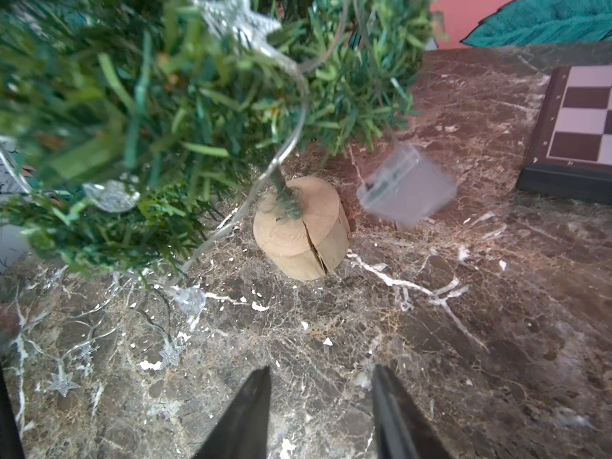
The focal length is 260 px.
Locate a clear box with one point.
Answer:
[406, 187]

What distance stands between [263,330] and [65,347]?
28.9 centimetres

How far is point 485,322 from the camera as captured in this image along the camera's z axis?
194mm

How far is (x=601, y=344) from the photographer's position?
16.4cm

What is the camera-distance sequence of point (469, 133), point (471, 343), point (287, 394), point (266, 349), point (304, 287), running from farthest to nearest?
point (469, 133), point (304, 287), point (266, 349), point (287, 394), point (471, 343)

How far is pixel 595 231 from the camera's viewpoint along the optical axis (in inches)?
7.88

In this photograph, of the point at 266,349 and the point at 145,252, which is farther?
the point at 266,349

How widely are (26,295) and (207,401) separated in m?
0.425

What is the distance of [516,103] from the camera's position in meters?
0.299

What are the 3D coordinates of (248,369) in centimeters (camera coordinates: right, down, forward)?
(-5.4, 12.4, 24.3)

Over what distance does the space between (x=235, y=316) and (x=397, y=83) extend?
252mm

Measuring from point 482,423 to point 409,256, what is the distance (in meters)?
0.128

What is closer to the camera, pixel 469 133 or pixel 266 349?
pixel 266 349

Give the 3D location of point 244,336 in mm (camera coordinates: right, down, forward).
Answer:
(-62, 102, 263)

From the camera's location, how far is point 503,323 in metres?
0.190

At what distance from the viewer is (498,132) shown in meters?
0.286

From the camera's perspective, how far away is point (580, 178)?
7.95 inches

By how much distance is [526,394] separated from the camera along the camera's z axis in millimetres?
164
